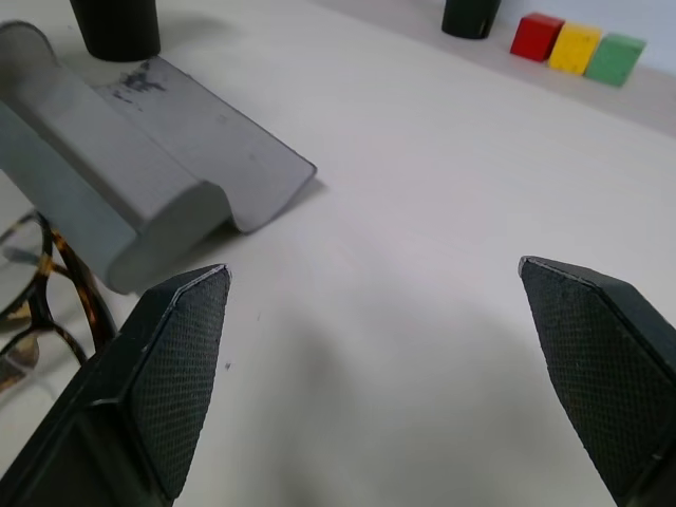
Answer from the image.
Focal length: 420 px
Question: Pixel column 157, row 377 nearer to the lens than pixel column 63, row 265?
A. Yes
B. No
Answer: A

Question: If I'm looking through this camera, how far away is pixel column 175, row 442?
A. 0.033 metres
B. 0.146 metres
C. 0.069 metres
D. 0.015 metres
Answer: C

Question: Who's farther from the camera here, pixel column 155, row 452 or pixel column 588, row 61?
A. pixel column 588, row 61
B. pixel column 155, row 452
Answer: A

Question: between pixel column 123, row 261 and pixel column 345, row 451 which is further from camera
A. pixel column 123, row 261
B. pixel column 345, row 451
Answer: A

Question: If I drew a straight line from pixel column 588, row 61 to pixel column 157, row 377, how long would it be?
A. 0.335 metres
B. 0.215 metres
C. 0.524 metres
D. 0.137 metres
Answer: C

Question: Pixel column 345, row 451 is how far from pixel column 155, row 452?
A. 0.133 metres
B. 0.215 metres
C. 0.347 metres
D. 0.082 metres
Answer: D

Question: Measure the straight-line distance from pixel column 123, row 261 to pixel column 63, row 265.
A. 0.014 metres
B. 0.044 metres
C. 0.025 metres
Answer: B

